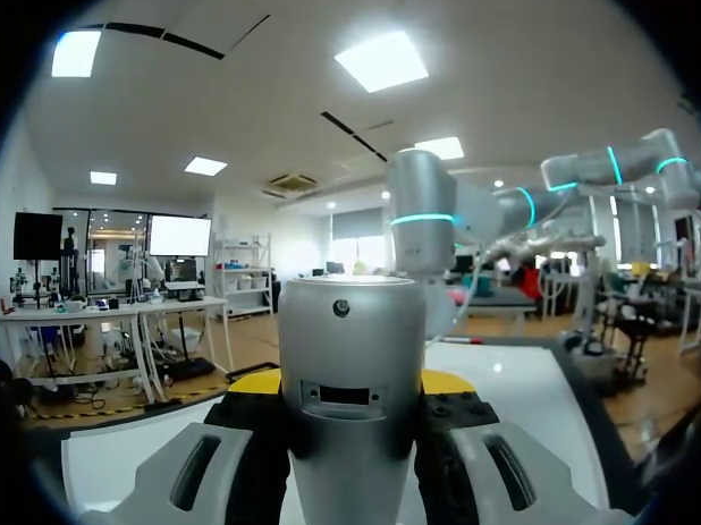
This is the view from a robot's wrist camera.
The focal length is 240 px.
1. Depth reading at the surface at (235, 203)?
around 4.69 meters
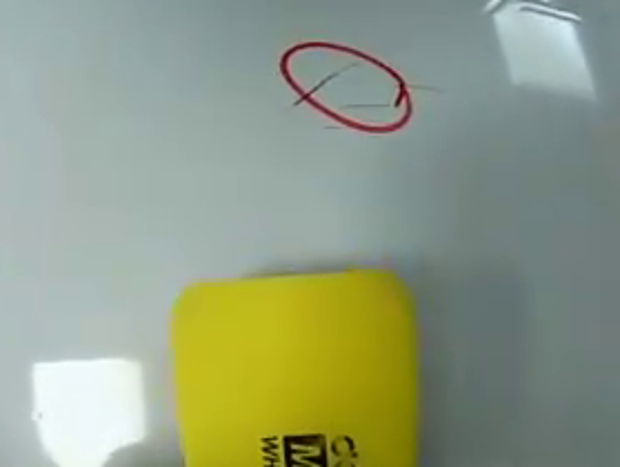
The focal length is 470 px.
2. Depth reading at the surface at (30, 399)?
around 0.11 meters
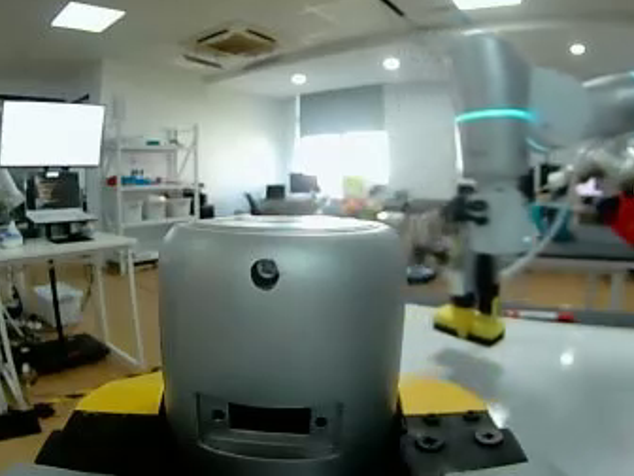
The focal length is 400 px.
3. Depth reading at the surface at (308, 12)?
around 3.35 meters
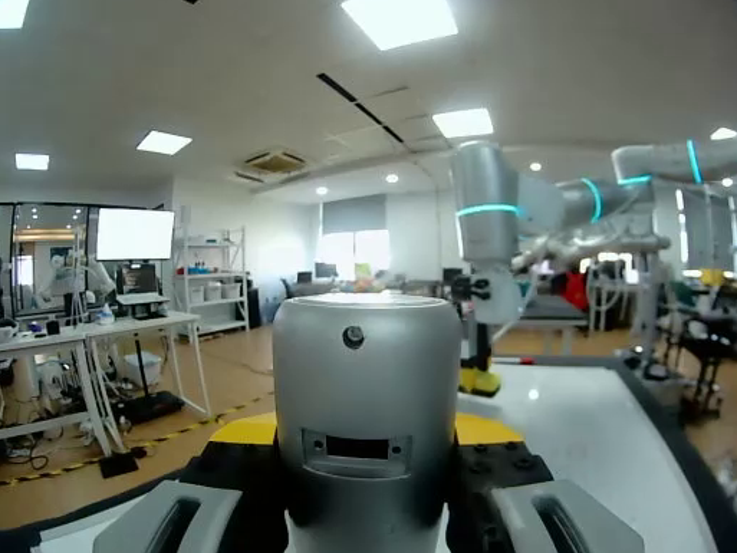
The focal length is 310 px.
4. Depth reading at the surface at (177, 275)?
around 4.00 meters
